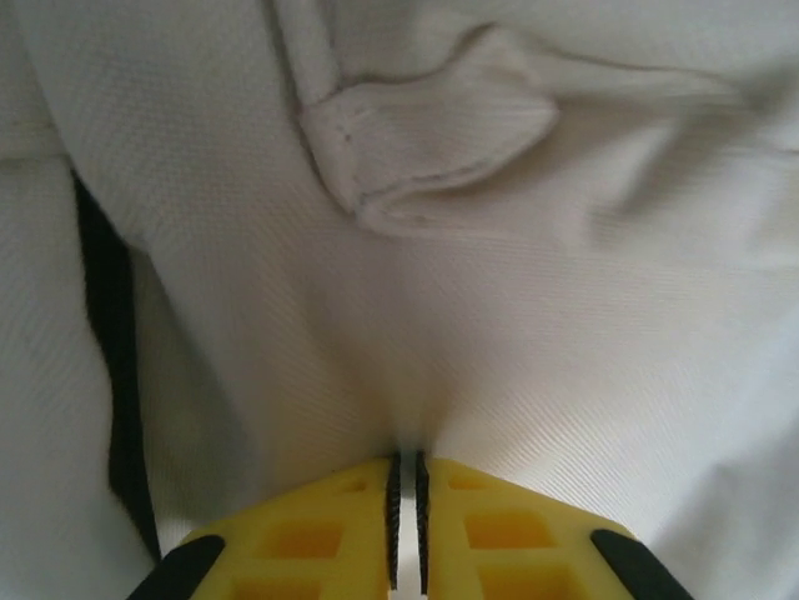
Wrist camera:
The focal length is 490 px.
In the wrist cam, what up/down offset separates the end effector's pointing axis from the cloth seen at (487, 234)? Reply in plain English. The vertical component of the cloth's offset from the gripper axis, in the wrist image, is 48 mm up.
Can you tell me the distance from the gripper's fingers to the black strip seen at (106, 256)? Reply in plain English. Right now, the black strip seen at (106, 256) is 64 mm from the gripper tips.
Is the cloth to your left, gripper-wise? Write 1 for yes and 0 for no. 0
How far from the camera would you say the cloth is? Reply in plain English. In camera coordinates, the cloth has a depth of 74 mm.
